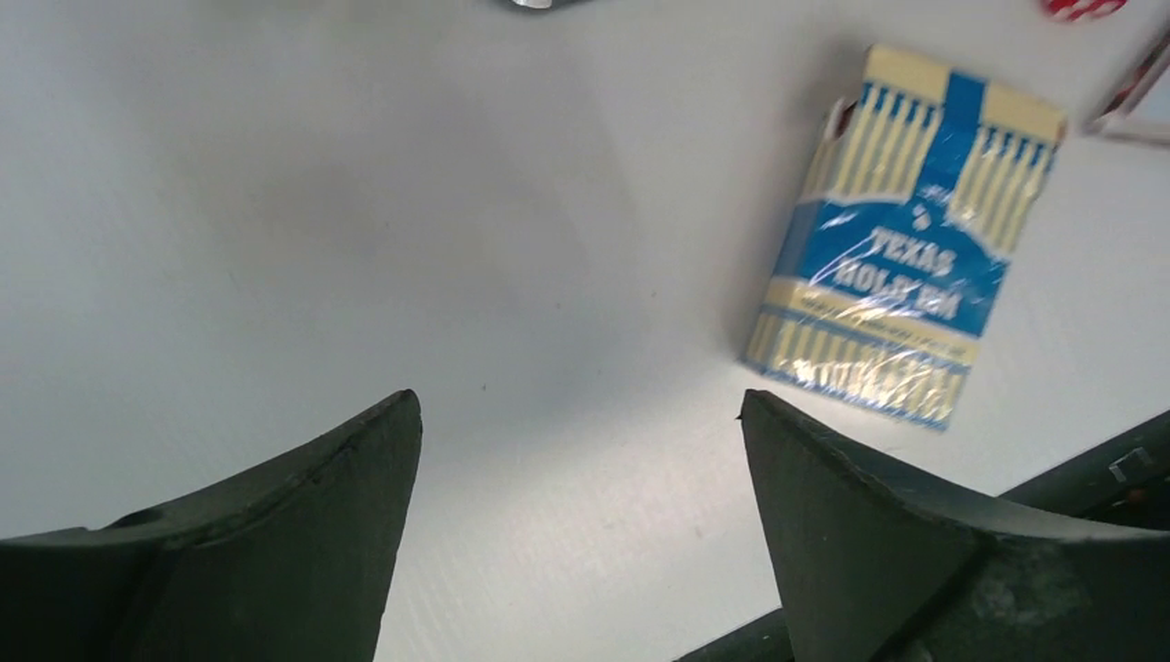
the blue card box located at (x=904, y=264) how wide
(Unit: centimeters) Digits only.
6.8
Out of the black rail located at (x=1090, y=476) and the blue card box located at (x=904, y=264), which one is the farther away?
black rail
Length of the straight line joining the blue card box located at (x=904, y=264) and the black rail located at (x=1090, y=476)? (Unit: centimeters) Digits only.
11.9
